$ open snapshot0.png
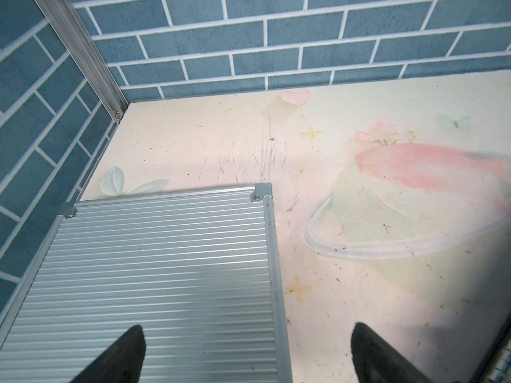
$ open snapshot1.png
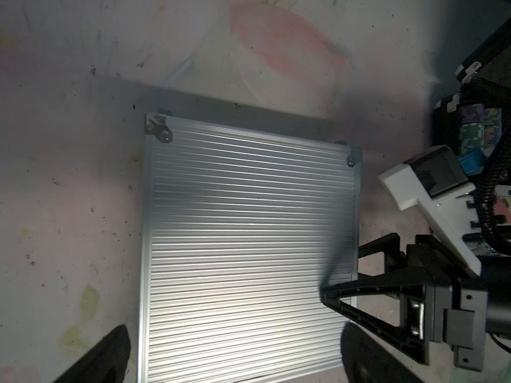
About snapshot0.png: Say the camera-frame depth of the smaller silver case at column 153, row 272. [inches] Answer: 8.4 inches.
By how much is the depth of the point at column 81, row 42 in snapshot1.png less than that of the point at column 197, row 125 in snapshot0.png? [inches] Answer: 6.6 inches.
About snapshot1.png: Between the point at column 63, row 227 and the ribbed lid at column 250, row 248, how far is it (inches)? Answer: 6.5 inches.
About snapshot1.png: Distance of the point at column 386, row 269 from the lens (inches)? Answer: 9.4 inches.
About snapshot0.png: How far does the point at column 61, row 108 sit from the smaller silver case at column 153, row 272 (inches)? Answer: 12.2 inches.
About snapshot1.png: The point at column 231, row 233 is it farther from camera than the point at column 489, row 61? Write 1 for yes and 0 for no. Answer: 0
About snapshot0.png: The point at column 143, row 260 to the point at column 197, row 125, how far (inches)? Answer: 8.4 inches.
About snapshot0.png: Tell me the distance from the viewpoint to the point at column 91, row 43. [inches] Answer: 14.2 inches.
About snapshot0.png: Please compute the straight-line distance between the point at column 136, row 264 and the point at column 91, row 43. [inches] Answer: 14.5 inches.
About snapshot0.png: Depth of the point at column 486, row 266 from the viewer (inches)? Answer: 7.9 inches.
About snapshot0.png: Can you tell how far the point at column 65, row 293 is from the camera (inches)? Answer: 8.2 inches.
